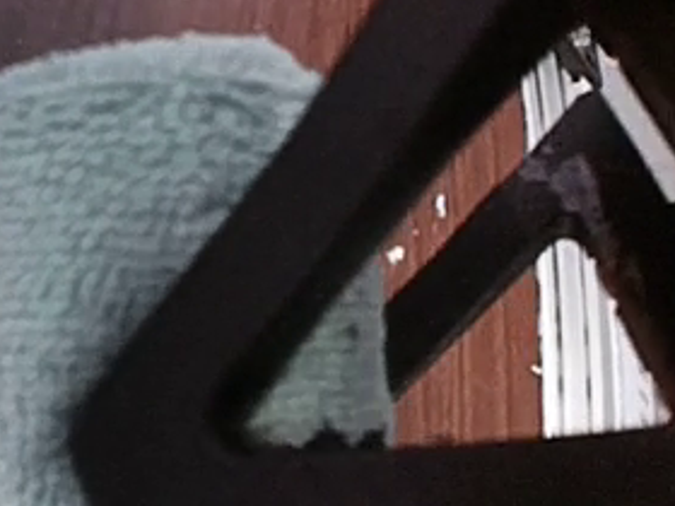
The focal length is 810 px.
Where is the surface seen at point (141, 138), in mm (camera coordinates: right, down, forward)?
(-18, -10, 72)

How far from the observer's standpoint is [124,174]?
0.071m

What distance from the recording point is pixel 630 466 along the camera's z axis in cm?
4.9

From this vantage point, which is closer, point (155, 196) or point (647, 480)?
point (647, 480)

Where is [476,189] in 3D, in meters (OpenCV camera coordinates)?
(0.042, -0.019, 0.241)

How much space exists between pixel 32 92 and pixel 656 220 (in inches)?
3.43

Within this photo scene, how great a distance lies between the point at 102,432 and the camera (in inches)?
2.62

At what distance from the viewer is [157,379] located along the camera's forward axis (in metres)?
0.066

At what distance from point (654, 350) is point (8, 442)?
8.6 cm

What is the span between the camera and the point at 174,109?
0.073 meters

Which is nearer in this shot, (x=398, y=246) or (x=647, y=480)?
(x=647, y=480)

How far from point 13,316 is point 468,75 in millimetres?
44

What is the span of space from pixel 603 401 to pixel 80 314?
267mm

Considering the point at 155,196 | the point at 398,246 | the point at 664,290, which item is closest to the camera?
the point at 155,196

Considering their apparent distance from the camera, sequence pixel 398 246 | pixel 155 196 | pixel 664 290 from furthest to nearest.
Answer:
pixel 398 246, pixel 664 290, pixel 155 196

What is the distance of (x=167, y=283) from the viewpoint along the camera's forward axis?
7.1cm

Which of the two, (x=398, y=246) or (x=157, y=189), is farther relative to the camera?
(x=398, y=246)

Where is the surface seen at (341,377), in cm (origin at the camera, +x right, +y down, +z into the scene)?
(0.0, 1.2, 7.5)

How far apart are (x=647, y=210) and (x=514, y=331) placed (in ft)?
0.434

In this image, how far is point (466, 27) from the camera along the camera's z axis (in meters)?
0.057

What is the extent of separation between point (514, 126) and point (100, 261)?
237 mm

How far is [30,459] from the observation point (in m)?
0.065

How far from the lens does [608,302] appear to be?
329 mm
